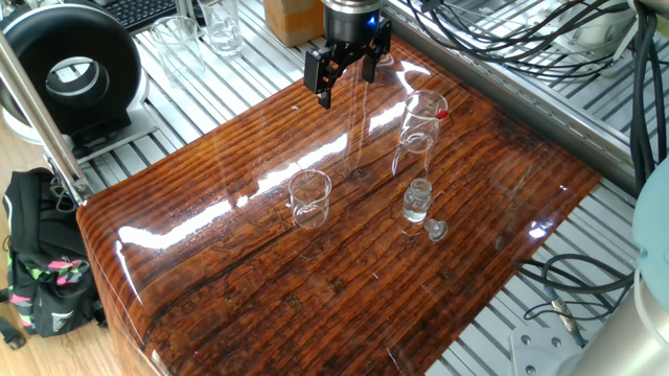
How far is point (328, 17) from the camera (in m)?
0.621
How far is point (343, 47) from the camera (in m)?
0.654
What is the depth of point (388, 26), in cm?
69.1
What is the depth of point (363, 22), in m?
0.611
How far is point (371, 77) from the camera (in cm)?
74.9
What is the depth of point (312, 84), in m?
0.672
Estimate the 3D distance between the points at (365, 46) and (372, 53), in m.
0.030
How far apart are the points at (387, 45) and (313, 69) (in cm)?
13.7
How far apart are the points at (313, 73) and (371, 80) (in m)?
0.132
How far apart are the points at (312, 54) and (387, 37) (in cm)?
13.3
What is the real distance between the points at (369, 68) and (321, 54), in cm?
13.0
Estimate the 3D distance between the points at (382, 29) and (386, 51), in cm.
3.9
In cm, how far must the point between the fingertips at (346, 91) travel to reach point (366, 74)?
4.4
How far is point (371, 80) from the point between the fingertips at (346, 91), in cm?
4.4
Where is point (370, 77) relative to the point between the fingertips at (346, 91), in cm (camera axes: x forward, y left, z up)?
0.7, -3.7, 2.2
